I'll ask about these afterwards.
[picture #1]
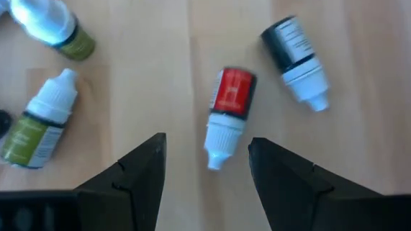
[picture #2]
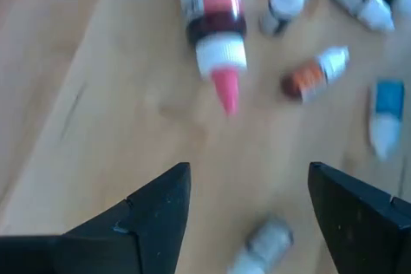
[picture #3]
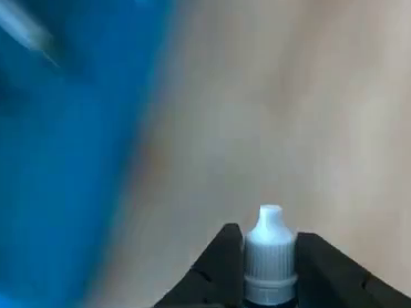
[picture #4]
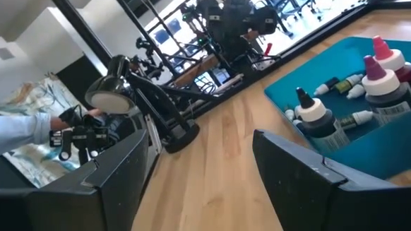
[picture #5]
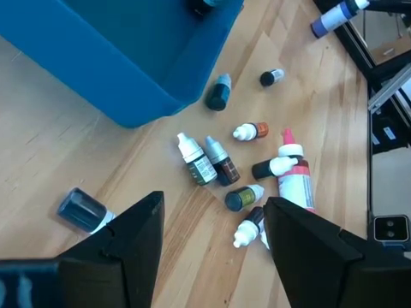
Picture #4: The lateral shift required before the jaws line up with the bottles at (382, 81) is 18.4 cm right.
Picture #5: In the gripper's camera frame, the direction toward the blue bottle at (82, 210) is down.
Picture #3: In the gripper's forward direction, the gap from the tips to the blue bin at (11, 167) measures 7.6 cm.
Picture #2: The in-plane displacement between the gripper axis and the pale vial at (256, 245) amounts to 0.5 cm right and 5.8 cm down.
